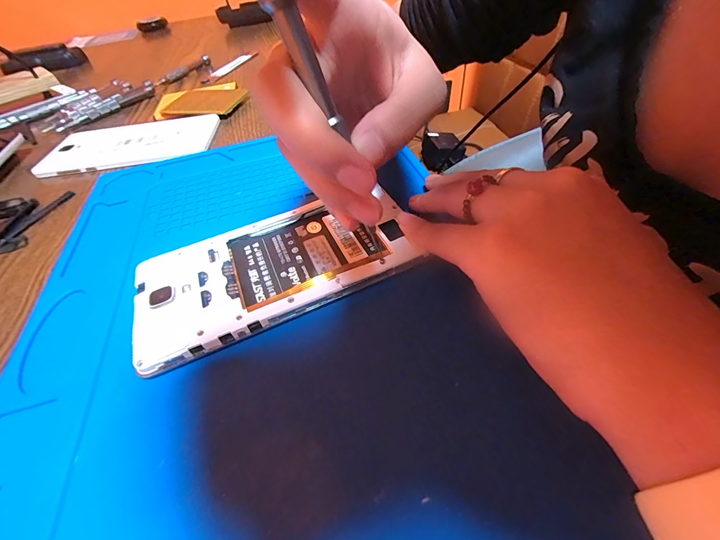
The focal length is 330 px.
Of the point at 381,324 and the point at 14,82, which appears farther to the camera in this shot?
the point at 14,82

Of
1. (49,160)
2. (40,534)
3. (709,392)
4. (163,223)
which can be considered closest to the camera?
(709,392)

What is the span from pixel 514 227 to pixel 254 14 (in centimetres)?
70.7

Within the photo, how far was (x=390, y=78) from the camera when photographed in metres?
0.140

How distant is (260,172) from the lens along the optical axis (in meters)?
0.242

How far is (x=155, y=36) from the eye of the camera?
25.50 inches

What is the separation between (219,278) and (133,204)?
123mm

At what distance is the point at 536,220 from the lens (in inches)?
4.22

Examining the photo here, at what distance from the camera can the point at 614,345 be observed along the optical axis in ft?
0.285

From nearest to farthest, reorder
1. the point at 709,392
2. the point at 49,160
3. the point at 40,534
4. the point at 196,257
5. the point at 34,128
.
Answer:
the point at 709,392 → the point at 40,534 → the point at 196,257 → the point at 49,160 → the point at 34,128

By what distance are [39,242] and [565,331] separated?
0.965 ft

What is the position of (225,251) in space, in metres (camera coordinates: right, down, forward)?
(-0.072, -0.010, 0.176)

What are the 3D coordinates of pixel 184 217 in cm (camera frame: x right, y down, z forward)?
(-11.4, -3.4, 21.3)

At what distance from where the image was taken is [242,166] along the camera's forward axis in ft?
0.813

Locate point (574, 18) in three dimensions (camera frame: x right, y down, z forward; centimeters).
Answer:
(12.1, -14.2, 18.6)

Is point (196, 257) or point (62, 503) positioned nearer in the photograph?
point (62, 503)

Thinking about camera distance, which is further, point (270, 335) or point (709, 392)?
point (270, 335)

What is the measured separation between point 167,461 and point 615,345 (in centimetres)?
14.5

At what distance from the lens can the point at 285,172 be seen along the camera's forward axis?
239 millimetres

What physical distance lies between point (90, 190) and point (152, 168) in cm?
4.6

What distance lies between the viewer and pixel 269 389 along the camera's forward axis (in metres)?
0.130

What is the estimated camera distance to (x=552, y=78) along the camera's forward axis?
0.207 meters
